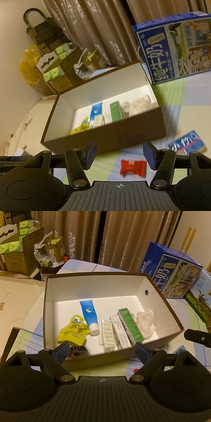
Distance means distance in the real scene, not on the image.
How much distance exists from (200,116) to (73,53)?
53.29 inches

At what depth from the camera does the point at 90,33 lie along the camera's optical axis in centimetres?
162.7

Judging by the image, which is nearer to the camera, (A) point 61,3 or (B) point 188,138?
(B) point 188,138

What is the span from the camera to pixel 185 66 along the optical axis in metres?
0.424

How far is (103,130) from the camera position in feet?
1.023

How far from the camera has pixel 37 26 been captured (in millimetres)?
1554

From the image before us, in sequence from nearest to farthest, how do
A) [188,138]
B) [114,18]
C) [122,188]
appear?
[122,188]
[188,138]
[114,18]

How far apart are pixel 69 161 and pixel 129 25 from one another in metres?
1.567

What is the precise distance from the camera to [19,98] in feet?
5.106

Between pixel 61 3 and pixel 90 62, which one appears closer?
pixel 90 62

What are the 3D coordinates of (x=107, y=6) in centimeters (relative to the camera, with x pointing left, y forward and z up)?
(1.2, 121.9, 109.9)

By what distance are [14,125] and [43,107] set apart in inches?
20.94

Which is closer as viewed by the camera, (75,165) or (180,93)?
(75,165)

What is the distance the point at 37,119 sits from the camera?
140.7 cm

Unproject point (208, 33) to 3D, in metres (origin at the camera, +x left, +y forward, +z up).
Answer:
(-0.337, 0.313, 0.253)

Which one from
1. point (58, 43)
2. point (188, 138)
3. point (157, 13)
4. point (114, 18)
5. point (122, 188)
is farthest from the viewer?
point (58, 43)

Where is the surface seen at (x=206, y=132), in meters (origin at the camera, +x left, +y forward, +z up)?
(-0.260, 0.281, -0.068)

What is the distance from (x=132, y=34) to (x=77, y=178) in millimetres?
1591

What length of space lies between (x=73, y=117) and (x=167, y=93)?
398mm

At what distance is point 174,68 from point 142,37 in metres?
0.166

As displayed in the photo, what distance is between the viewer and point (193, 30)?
0.324 m

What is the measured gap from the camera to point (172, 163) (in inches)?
2.78

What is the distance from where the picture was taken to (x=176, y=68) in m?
0.436
